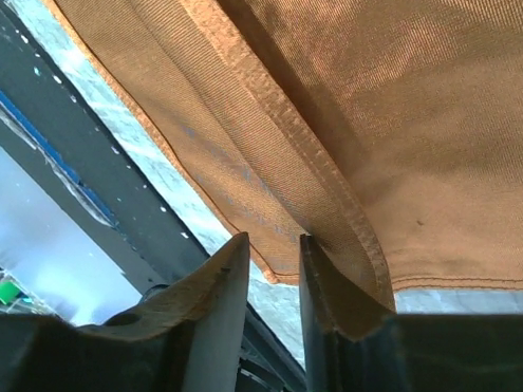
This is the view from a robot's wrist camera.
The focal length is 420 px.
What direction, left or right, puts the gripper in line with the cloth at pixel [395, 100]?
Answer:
Should be right.
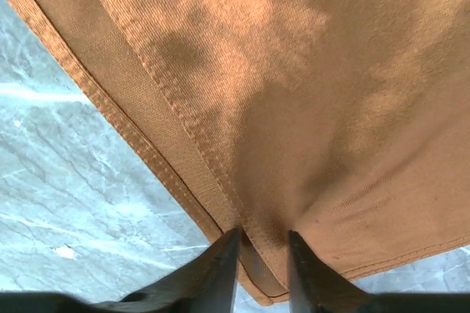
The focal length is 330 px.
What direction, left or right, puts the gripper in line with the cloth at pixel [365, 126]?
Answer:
Should be right.
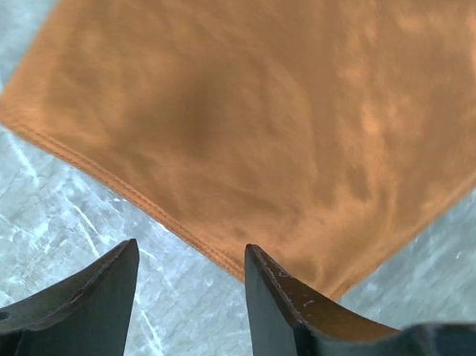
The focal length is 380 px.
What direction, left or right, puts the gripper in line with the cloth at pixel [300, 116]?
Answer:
Should be right.
